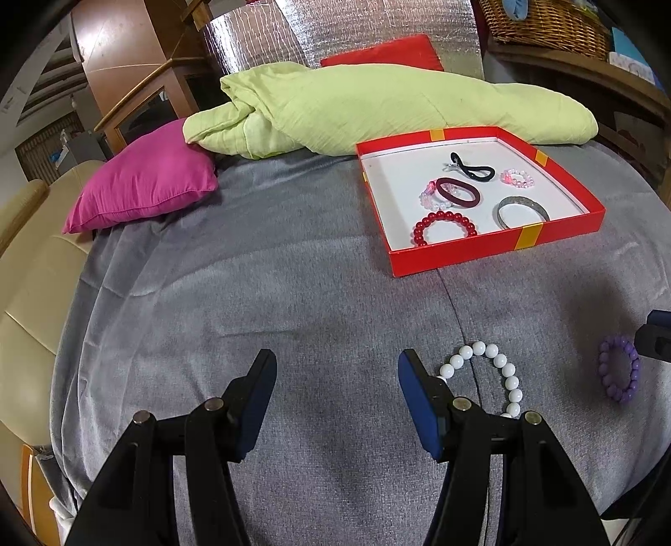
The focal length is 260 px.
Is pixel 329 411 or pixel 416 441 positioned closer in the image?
pixel 416 441

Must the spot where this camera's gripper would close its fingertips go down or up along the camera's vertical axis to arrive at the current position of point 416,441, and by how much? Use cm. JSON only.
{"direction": "down", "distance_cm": 5.8}

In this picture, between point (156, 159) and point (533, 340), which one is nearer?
point (533, 340)

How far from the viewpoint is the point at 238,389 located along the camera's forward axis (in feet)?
0.276

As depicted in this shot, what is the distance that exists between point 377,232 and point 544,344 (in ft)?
0.624

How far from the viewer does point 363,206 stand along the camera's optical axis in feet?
0.972

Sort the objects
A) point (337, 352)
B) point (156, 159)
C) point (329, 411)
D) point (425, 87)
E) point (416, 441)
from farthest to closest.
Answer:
point (156, 159) > point (425, 87) > point (337, 352) > point (329, 411) > point (416, 441)

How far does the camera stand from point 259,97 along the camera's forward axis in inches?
13.39

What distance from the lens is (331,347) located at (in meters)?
0.188

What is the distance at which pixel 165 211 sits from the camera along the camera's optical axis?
42.3 centimetres

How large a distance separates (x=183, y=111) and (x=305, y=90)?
59.4 centimetres

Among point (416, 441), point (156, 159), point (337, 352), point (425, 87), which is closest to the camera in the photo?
point (416, 441)

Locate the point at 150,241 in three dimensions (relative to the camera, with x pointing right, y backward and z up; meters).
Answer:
(-0.386, -0.431, 0.098)

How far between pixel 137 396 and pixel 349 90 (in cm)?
50.9

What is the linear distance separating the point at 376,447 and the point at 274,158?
478mm

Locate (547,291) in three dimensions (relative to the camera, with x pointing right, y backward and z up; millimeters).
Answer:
(173, -158, -3)

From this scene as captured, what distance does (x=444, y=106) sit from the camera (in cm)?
31.6

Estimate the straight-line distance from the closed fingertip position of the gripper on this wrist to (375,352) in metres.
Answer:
0.054

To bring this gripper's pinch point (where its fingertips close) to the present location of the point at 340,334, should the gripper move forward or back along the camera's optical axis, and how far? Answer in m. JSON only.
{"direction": "forward", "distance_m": 0.062}

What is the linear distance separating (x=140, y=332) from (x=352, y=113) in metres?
0.448

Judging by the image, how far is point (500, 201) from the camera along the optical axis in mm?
224

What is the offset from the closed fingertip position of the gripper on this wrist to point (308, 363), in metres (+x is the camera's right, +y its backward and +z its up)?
(-0.020, -0.053, -0.021)

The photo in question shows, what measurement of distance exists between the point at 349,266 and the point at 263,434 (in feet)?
0.528

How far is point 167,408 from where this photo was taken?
0.615ft

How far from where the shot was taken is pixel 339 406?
15.7cm

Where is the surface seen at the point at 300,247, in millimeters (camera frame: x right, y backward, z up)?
(-38, -276, 44)

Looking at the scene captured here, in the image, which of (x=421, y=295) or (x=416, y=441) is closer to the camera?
(x=416, y=441)
